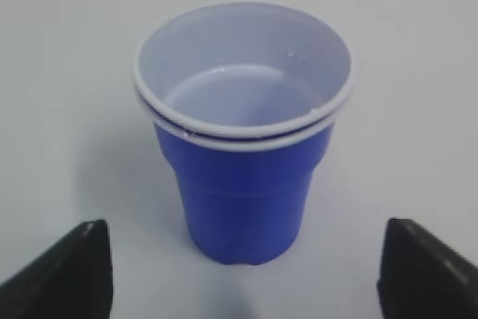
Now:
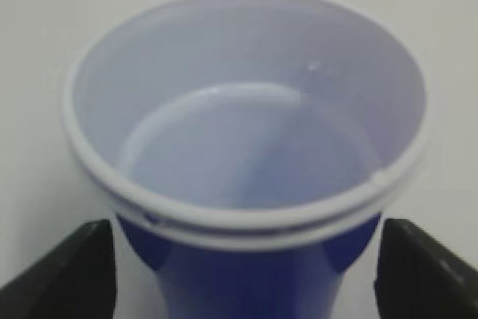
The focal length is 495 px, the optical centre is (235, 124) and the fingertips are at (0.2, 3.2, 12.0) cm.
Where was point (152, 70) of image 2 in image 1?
[182, 55]
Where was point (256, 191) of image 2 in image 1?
[248, 123]
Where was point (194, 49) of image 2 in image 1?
[210, 42]
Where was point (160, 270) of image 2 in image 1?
[185, 172]
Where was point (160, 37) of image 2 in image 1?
[189, 33]
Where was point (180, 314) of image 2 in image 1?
[195, 209]
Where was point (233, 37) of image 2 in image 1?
[237, 34]
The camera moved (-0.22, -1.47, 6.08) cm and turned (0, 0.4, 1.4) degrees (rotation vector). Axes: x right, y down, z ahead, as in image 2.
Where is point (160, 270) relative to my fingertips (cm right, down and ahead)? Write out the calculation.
Match in image 1: (185, 172)
Lens distortion: small
With the camera's turn undone = (185, 172) rotated by (0, -0.4, -1.4) degrees = (183, 173)
Shift in y = 173 − 270 = -97 px
Pixels from centre = 173 − 124 = 49 px
Depth = (focal length × move down − pixels from centre × move ahead) ÷ shift = (495 × (-1.47) − 49 × 6.08) ÷ (-97) = (-727.65 − 297.92) ÷ (-97) = -1025.57 ÷ (-97) = 10.6 cm
Right of the camera = (x − centre x) × depth ÷ focal length = (160 − 235) × 10.6 ÷ 495 = -1.6 cm
Down from the camera = (y − centre y) × depth ÷ focal length = (270 − 124) × 10.6 ÷ 495 = 3.1 cm
Offset = (right, down, depth) − fingertips = (-1.6, 3.1, 10.6) − (0.2, 3.2, 12.0) = (-1.8, -0.1, -1.4) cm
Is that point where the fingertips would close? yes
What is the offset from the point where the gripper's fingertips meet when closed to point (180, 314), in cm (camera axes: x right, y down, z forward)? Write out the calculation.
Match in image 1: (195, 209)
Lens distortion: small
With the camera's turn undone = (195, 209) rotated by (0, -0.4, -1.4) degrees = (194, 210)
Shift in y = 210 − 314 = -104 px
Pixels from centre = 210 − 124 = 86 px
Depth = (focal length × move down − pixels from centre × move ahead) ÷ shift = (495 × (-1.47) − 86 × 6.08) ÷ (-104) = (-727.65 − 522.88) ÷ (-104) = -1250.53 ÷ (-104) = 12.0 cm
Right of the camera = (x − centre x) × depth ÷ focal length = (180 − 235) × 12.0 ÷ 495 = -1.3 cm
Down from the camera = (y − centre y) × depth ÷ focal length = (314 − 124) × 12.0 ÷ 495 = 4.6 cm
Offset = (right, down, depth) − fingertips = (-1.3, 4.6, 12.0) − (0.2, 3.2, 12.0) = (-1.5, 1.4, 0.0) cm
Is that point where the fingertips would close? maybe
